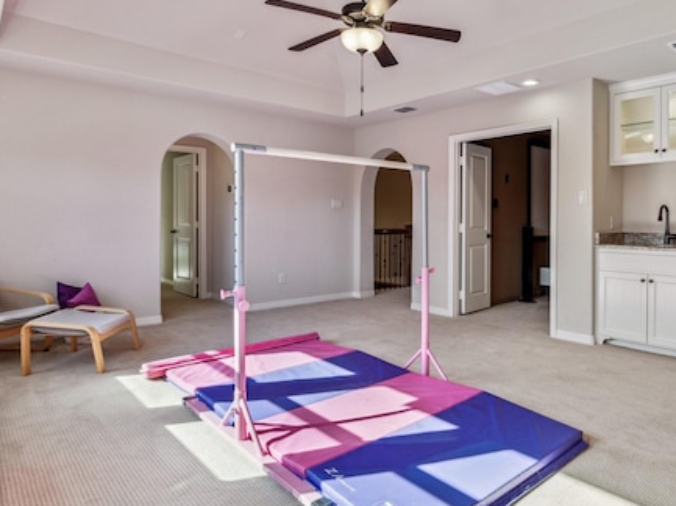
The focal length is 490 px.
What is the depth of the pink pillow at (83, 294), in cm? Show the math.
Opposite edges: (67, 301), (100, 301)
Real size ≈ 30.1 cm
Apparent size = 100 − 67 = 33 px
Distance from the camera = focal length × real size ÷ apparent size = 490 × 30.1 ÷ 33 = 446.9 cm
